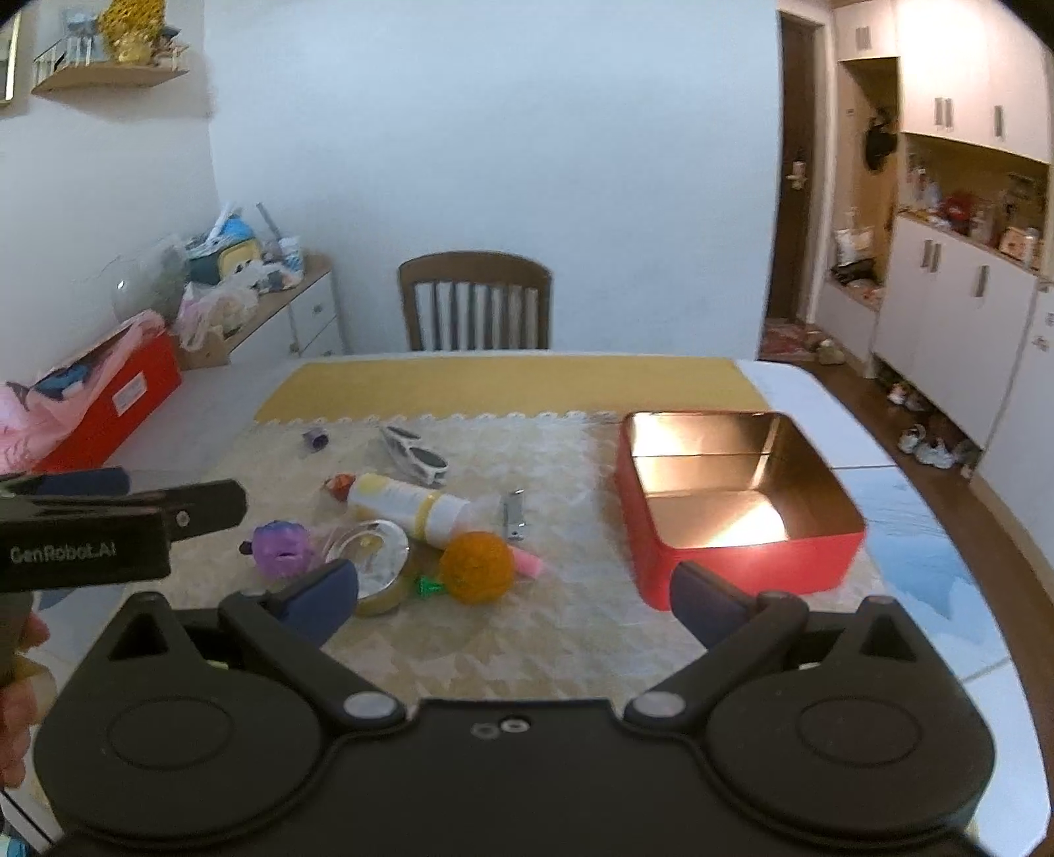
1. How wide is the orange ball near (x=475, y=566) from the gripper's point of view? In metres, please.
My estimate is 0.053 m.
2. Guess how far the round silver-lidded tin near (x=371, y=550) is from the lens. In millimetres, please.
Its depth is about 348 mm.
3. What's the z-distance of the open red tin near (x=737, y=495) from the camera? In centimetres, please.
Close to 45.2 cm.
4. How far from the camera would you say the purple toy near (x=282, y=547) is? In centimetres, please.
Estimated at 34.3 cm.
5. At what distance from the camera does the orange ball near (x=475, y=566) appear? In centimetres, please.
The orange ball near (x=475, y=566) sits about 32.3 cm away.
